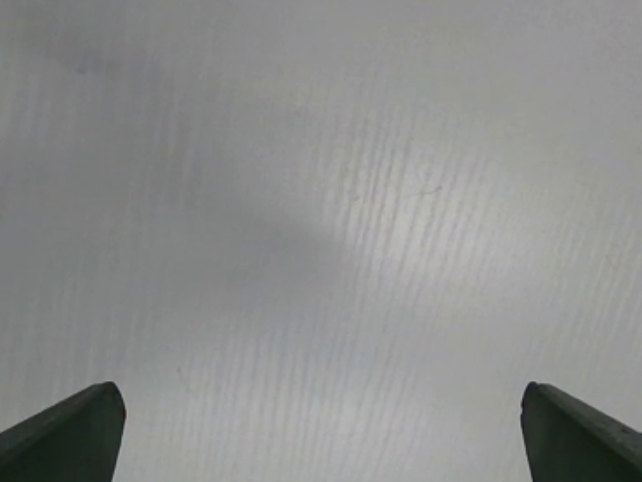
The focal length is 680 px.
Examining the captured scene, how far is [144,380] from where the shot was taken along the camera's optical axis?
0.764 feet

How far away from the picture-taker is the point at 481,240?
243 millimetres

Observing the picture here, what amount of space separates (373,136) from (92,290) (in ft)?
0.343

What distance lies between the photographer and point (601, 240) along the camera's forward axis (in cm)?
25.1

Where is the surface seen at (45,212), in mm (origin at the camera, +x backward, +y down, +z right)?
(-219, -9, -87)

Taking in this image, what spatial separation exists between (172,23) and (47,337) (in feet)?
0.352

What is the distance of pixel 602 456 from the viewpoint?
105 mm

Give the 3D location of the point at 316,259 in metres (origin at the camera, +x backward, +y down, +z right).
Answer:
(-0.235, 0.007, -0.002)

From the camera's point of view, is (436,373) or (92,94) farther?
(436,373)

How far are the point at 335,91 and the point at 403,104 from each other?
0.075 ft

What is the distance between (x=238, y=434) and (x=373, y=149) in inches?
4.31

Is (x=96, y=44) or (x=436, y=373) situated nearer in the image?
(x=96, y=44)

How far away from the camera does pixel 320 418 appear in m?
0.245

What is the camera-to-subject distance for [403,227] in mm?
238

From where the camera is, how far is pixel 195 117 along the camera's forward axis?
0.221m

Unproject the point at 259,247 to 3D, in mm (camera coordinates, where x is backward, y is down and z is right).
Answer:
(-231, 2, -21)

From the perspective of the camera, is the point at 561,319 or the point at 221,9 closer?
the point at 221,9

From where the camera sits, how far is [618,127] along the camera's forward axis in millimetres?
244

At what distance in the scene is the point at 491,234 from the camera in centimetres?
24.4

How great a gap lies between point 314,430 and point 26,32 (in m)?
0.159

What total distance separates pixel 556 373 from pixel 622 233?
0.057 m
